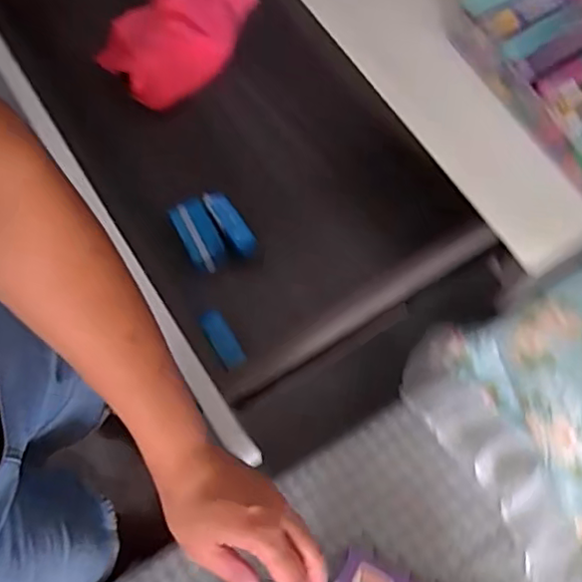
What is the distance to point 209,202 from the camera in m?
0.71

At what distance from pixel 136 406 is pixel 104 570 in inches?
16.17

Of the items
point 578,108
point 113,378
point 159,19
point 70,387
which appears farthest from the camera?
point 159,19

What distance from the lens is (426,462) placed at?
0.75m

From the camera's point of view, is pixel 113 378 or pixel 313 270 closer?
pixel 113 378

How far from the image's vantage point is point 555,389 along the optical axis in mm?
699

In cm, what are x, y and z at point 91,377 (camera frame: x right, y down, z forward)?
(-13.3, 5.8, 41.6)

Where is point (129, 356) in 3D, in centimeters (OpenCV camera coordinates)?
(-10.8, 4.5, 41.8)

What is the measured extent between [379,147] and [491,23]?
0.21 m

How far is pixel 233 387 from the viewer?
570 millimetres

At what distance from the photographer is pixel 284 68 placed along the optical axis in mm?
773

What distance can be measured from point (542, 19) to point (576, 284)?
0.31m

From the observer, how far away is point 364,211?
0.81 m

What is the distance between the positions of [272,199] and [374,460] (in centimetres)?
36.5

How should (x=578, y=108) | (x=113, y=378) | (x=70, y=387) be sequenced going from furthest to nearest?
(x=70, y=387)
(x=578, y=108)
(x=113, y=378)

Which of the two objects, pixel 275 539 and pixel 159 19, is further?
pixel 159 19

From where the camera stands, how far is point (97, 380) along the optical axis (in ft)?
1.36

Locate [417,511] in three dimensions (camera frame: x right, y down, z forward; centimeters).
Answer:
(15.9, 27.8, 73.9)

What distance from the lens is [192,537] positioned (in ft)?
1.40

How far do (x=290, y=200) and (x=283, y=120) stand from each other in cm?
10.0

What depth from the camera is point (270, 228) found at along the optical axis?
32.65 inches

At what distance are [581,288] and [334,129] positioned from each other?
0.36 metres

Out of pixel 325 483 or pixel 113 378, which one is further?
pixel 325 483
